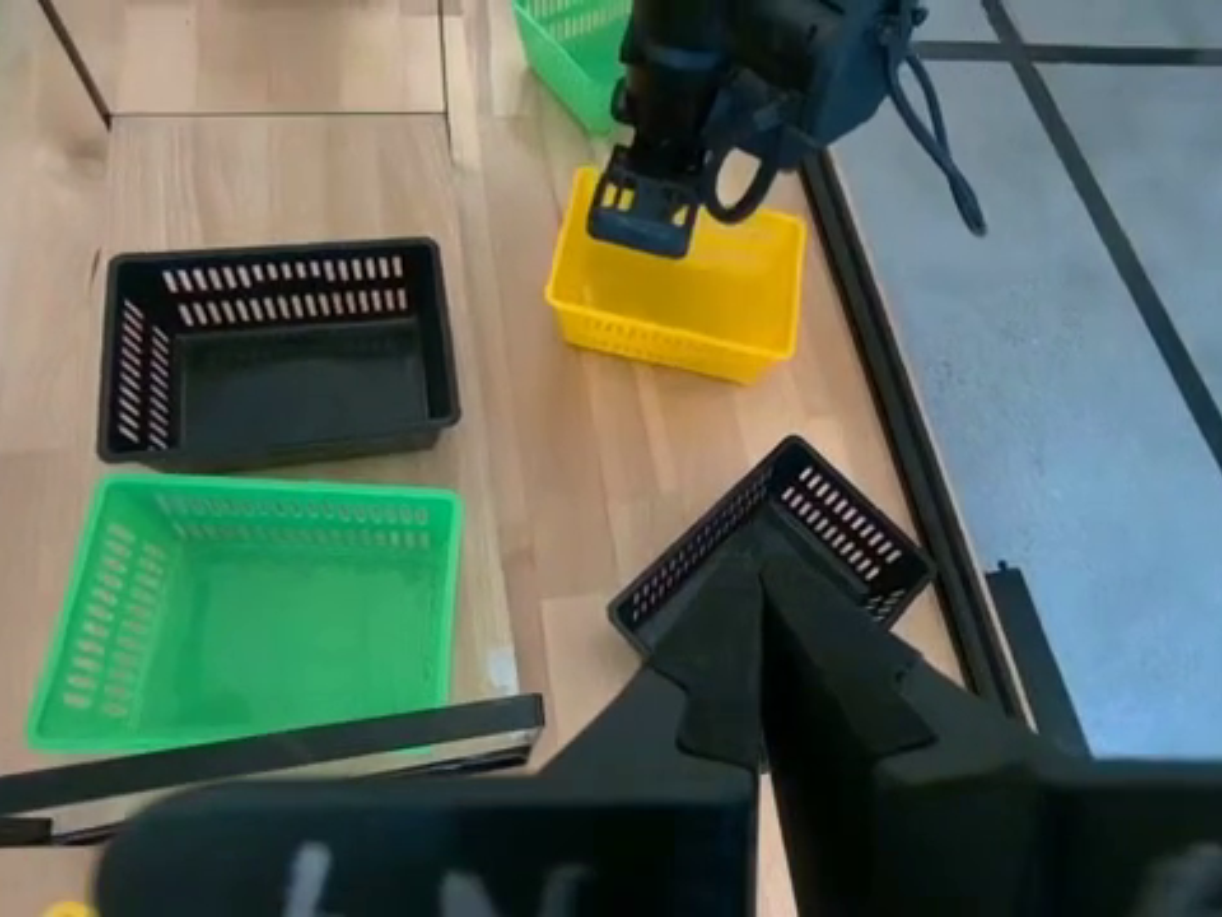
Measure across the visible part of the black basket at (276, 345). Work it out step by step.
Actual span ≈ 10.9 cm
Edges: (269, 247), (281, 463)
Span in the image = √((281 − 269)² + (463 − 247)²) = 216 px
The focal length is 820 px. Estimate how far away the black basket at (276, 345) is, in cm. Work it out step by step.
Distance = focal length × actual span / span in the image = 820 × 10.9 / 216 = 41.4 cm
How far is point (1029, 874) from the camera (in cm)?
3.9
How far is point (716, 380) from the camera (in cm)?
54.0
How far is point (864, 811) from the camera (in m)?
0.061
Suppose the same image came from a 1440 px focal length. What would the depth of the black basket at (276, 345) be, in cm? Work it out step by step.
Distance = focal length × actual span / span in the image = 1440 × 10.9 / 216 = 72.7 cm
